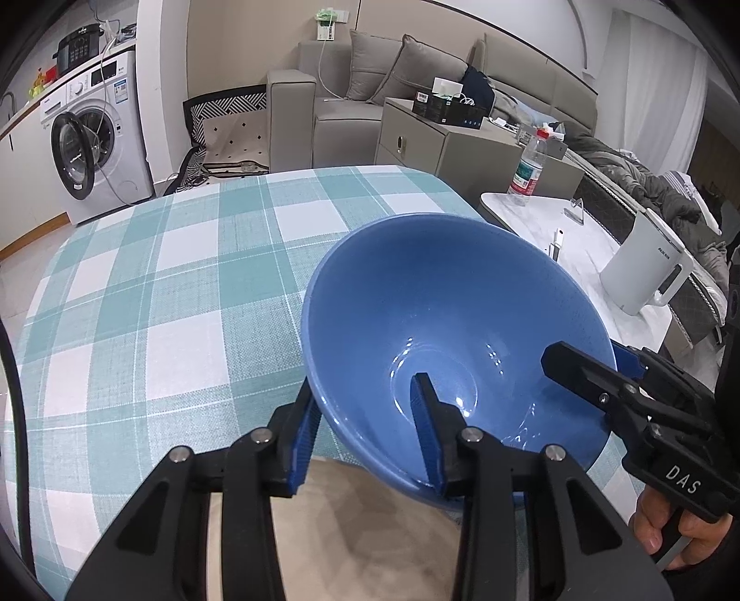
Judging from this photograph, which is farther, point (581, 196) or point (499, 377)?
point (581, 196)

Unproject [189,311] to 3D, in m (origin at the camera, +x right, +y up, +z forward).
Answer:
(-0.161, -0.004, 0.221)

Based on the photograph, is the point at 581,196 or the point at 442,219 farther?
the point at 581,196

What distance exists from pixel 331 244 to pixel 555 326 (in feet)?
0.76

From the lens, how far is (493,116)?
3.742 feet

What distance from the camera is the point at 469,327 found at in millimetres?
194

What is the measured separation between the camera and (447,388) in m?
0.18

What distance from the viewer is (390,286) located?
0.573ft

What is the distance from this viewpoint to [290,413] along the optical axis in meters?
0.09

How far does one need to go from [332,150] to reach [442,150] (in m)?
0.65

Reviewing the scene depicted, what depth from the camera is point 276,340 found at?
218 millimetres

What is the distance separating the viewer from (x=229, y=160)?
1387 mm

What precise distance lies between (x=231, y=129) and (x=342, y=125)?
970mm

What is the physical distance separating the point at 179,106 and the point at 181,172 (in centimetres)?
42.9

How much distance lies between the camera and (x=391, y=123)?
823 millimetres

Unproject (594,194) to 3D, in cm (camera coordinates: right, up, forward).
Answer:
(119.1, 59.4, 105.0)

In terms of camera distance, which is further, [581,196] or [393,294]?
[581,196]
